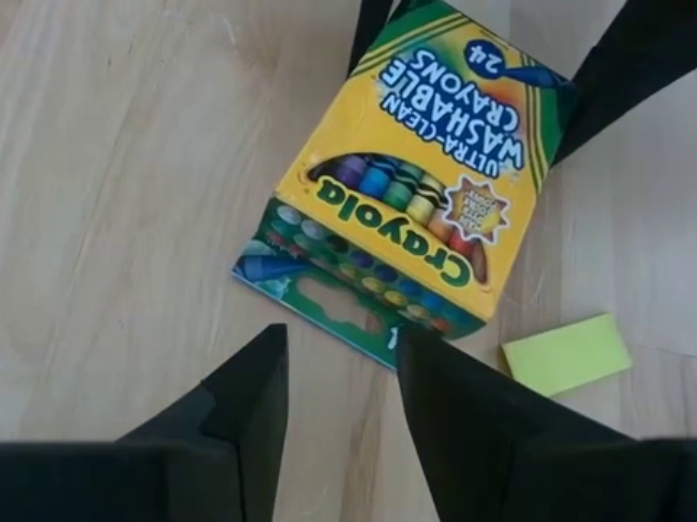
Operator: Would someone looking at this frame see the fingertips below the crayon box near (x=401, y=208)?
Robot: yes
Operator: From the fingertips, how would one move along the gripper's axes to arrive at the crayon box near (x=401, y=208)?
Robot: 1.9 centimetres to the right, 2.4 centimetres up and 3.8 centimetres forward
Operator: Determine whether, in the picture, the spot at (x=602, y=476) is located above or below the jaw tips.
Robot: below
